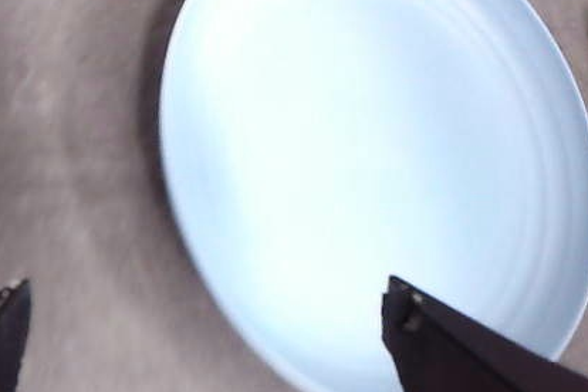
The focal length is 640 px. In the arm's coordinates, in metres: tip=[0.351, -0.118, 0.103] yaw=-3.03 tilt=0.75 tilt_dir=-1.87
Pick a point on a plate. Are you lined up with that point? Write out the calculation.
Plate: at (372, 111)
Spot straight below the gripper: (110, 333)
Offset right in the picture: about 0.107 m
Offset up in the picture: about 0.094 m
Picture right, in the arm's axes = (cos(yaw), sin(yaw)) = (cos(-3.03), sin(-3.03)) = (-0.994, -0.111)
Picture up, in the arm's axes = (-sin(yaw), cos(yaw)) = (0.111, -0.994)
Move = offset right * picture right + offset up * picture up = 0.107 * (-0.994, -0.111) + 0.094 * (0.111, -0.994) = (-0.096, -0.105) m
Goal = tip + move = (0.351, -0.118) + (-0.096, -0.105) = (0.255, -0.223) m
Length of the move = sqrt((-0.096)^2 + (-0.105)^2) = 0.142 m
Lined up (within 0.02 m)? 0.142 >= 0.02, so no
